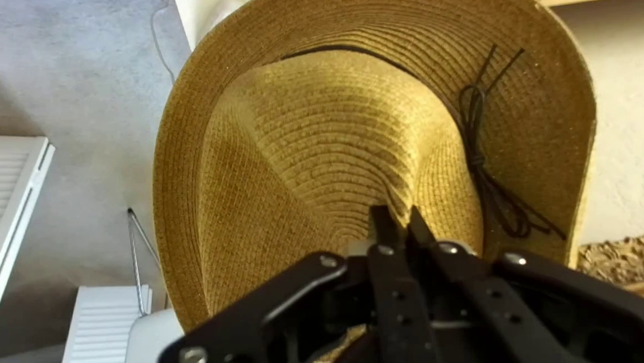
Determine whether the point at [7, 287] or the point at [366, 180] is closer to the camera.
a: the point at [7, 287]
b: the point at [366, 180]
b
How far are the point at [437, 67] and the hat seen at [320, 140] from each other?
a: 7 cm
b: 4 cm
a
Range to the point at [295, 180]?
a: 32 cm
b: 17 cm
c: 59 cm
b
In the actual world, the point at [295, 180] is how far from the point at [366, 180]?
3 cm.
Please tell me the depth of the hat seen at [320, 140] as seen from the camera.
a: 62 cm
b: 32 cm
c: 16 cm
c
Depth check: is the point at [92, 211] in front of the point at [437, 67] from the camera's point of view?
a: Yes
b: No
b
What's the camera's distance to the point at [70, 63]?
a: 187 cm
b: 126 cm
b
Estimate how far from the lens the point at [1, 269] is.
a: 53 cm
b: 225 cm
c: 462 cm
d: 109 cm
d
